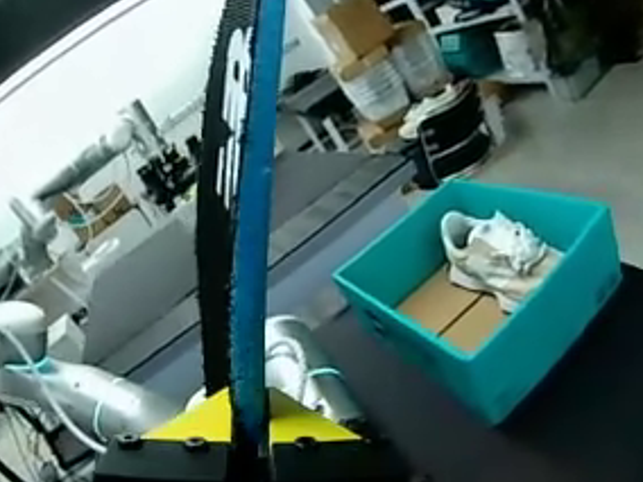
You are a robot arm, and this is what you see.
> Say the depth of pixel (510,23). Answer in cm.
Around 315.5 centimeters.
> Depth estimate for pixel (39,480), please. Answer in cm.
Around 172.6 centimeters.
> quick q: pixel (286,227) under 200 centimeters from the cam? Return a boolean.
True
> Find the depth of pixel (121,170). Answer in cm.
Around 421.8 centimeters.
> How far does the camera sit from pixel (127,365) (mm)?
Around 1306 millimeters.
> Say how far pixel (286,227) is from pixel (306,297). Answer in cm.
Around 50.7 centimeters.
